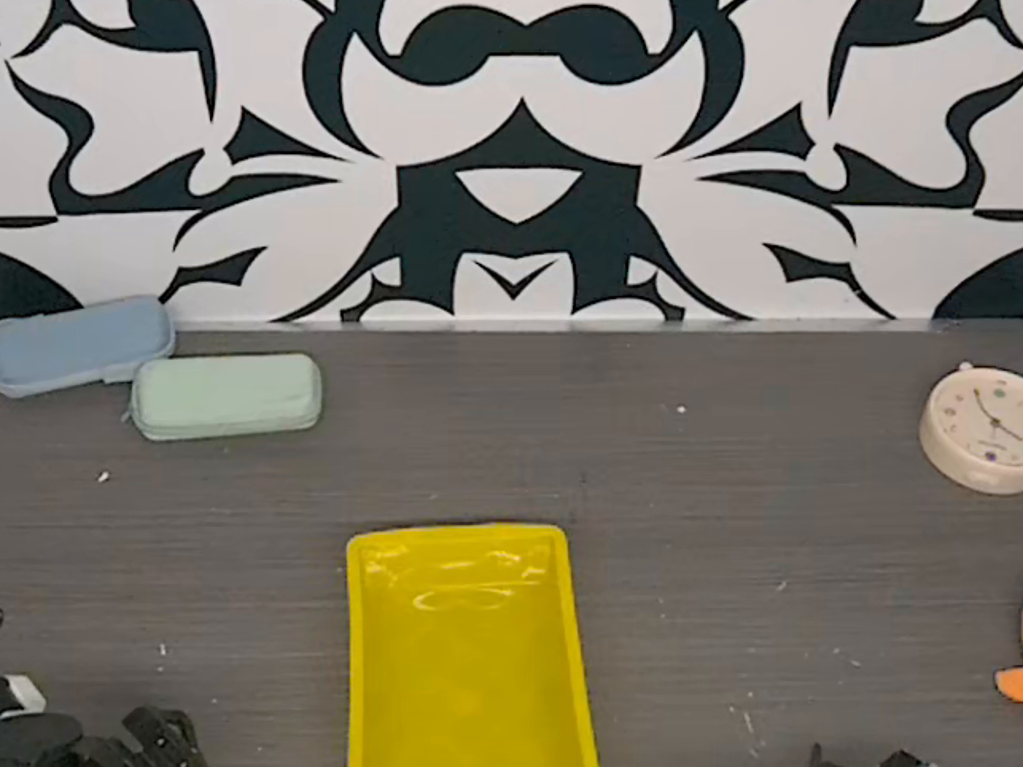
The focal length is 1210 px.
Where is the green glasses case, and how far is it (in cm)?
(242, 390), 114.5 cm
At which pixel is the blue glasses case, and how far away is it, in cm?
(23, 357), 118.1 cm
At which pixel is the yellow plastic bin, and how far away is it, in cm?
(471, 715), 97.2 cm
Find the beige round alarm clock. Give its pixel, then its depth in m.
(990, 430), 1.122 m
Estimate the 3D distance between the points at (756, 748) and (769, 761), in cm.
1.5
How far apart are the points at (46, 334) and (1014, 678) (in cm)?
93.7
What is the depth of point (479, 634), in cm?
100.9
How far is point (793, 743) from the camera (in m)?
0.947
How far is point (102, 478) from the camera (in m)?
1.114
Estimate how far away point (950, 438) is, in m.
1.107
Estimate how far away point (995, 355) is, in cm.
122.3
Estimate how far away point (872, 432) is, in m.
1.147
